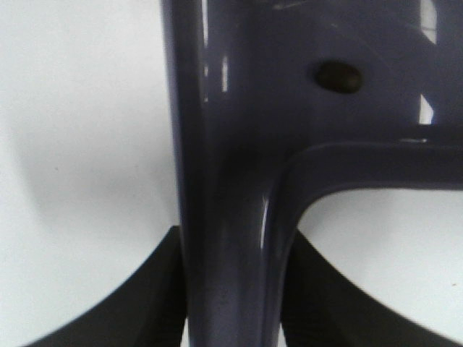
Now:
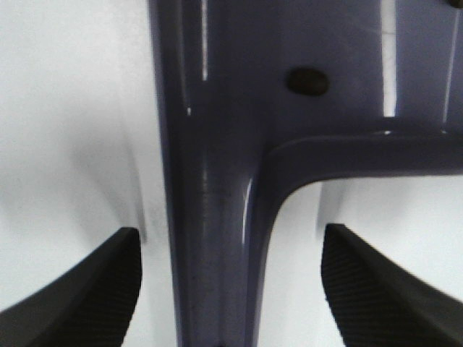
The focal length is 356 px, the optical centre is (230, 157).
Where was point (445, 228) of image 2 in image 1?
out of view
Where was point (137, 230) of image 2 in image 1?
on the gripper
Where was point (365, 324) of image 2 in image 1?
on the gripper
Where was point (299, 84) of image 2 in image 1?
moved
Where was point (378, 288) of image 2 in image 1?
on the gripper
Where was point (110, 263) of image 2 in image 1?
on the gripper
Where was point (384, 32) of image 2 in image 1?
moved
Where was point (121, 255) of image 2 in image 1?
on the gripper
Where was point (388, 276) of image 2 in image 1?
on the gripper
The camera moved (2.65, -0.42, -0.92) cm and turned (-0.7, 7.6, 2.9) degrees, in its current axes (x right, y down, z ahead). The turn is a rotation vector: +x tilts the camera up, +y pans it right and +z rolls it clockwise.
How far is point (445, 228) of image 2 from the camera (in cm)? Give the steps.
Same point in image 1: out of view, so can't triangulate
Depth ≈ 14.1 cm
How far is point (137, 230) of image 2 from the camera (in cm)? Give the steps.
Same point in image 1: it moves with the camera, so can't triangulate
Depth ≈ 11.3 cm
